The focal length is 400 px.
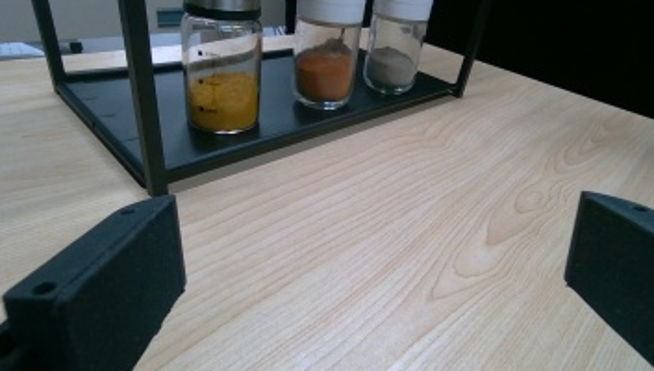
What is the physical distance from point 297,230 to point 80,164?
197 millimetres

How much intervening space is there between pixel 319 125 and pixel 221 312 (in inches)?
9.58

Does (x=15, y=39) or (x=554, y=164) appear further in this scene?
(x=15, y=39)

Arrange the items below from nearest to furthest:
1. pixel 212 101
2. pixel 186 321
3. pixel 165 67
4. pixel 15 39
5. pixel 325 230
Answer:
pixel 186 321
pixel 325 230
pixel 212 101
pixel 165 67
pixel 15 39

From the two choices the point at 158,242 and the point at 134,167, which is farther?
the point at 134,167

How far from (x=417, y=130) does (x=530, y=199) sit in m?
0.157

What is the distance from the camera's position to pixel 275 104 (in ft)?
1.552

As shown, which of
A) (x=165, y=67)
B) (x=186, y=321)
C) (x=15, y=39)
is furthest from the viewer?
(x=15, y=39)

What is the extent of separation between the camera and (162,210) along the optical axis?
0.267 feet

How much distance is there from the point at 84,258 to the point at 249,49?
33.8 cm

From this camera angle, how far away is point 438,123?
0.518 meters

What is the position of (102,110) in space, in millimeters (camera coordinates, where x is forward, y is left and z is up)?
(400, 223, 75)

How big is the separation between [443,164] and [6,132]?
421 millimetres

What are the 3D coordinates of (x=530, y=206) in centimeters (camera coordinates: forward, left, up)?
(37.7, -19.3, -2.0)

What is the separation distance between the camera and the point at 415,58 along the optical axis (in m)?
0.524

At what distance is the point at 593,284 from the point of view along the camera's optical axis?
88 millimetres

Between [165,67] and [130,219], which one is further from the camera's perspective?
[165,67]

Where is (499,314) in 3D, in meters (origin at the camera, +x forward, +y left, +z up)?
(0.260, -0.112, -0.084)

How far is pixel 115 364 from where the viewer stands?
0.067 metres

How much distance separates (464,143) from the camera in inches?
18.67

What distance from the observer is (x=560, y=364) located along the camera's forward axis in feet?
0.766

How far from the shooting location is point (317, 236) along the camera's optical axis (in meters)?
0.302

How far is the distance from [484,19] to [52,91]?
55.0 centimetres
